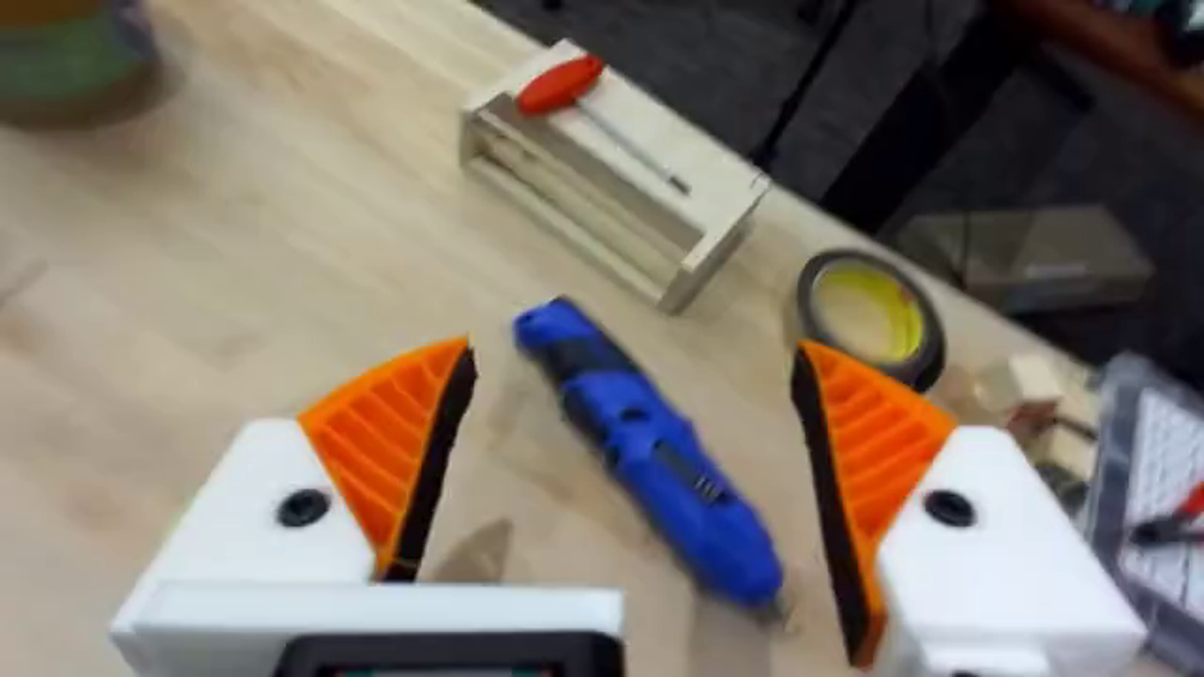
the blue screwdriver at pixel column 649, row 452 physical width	5 cm
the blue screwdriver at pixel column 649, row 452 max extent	22 cm
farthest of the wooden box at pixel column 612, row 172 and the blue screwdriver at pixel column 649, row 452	the wooden box
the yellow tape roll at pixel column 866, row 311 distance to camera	50 cm
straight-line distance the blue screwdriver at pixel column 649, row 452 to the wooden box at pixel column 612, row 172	19 cm
